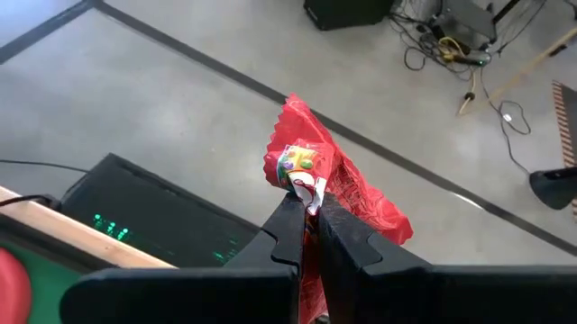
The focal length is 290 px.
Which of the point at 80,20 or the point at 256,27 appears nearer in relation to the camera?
the point at 80,20

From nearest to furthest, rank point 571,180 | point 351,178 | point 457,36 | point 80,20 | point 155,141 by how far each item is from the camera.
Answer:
point 351,178, point 155,141, point 80,20, point 571,180, point 457,36

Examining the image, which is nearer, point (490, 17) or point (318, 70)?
point (318, 70)

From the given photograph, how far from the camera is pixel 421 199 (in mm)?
1534

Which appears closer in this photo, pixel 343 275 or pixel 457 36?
pixel 343 275

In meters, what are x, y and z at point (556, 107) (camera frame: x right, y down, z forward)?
(2.153, -0.425, 2.323)

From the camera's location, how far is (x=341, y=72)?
72.97 inches

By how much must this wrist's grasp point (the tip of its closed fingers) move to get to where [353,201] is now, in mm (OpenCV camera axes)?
(16, -2, 7)

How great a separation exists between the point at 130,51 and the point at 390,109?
150.2 centimetres

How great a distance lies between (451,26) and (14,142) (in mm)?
2911

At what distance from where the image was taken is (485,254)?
4.830 ft

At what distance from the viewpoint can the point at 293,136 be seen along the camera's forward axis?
0.119 metres

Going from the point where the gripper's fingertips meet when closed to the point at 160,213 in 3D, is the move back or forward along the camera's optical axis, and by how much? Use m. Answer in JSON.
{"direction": "forward", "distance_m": 0.552}

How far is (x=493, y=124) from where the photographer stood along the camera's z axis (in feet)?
6.605

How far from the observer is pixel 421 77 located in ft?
6.726

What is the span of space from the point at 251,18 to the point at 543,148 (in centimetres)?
219.7

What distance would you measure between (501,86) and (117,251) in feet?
9.093

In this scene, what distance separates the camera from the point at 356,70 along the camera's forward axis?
1.904 m

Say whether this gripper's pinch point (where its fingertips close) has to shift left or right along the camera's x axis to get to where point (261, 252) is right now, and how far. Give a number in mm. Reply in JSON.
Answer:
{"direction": "left", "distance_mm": 17}

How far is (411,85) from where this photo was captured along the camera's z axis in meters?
1.982

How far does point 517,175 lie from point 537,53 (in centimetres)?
157.5

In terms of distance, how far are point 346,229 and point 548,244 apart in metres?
2.177

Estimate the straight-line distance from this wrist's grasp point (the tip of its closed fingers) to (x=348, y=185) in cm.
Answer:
1.8

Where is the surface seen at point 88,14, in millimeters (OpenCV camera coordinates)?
(-1054, -771, 1530)

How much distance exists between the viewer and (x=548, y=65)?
259.6 cm

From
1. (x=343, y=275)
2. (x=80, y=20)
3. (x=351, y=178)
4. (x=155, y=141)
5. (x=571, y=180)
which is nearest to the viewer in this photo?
(x=343, y=275)

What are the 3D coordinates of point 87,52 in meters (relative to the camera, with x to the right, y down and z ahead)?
(-0.980, -0.526, 1.411)
